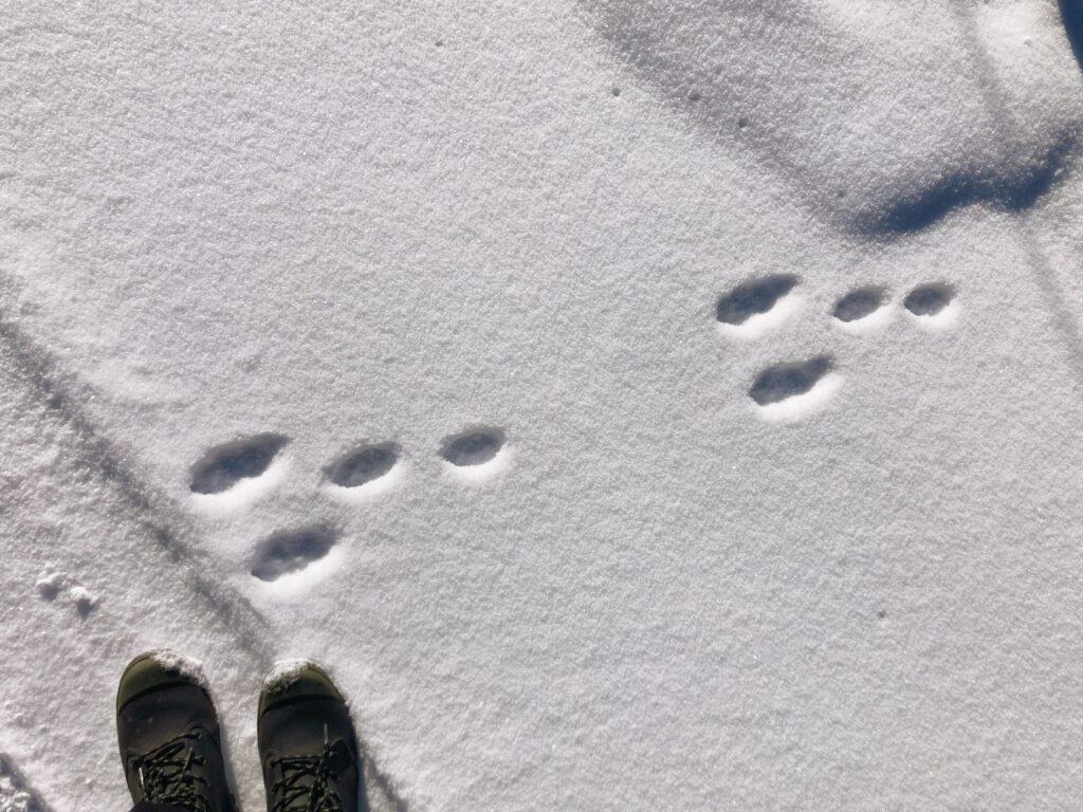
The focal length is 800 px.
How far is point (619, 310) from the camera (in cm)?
91.7
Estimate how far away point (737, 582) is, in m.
0.896
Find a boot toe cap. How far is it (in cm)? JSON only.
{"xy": [154, 676], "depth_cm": 86.1}
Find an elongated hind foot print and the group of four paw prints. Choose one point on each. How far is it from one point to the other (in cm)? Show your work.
Elongated hind foot print: at (795, 389), depth ≈ 92.5 cm
Group of four paw prints: at (341, 467), depth ≈ 89.3 cm
Gap across the image ≈ 52.7 cm
Depth gap = 92.5 − 89.3 = 3.2 cm
Total distance = √(gap across the image² + depth gap²) = √(52.7² + 3.2²) = 52.8 cm
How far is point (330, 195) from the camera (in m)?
0.907
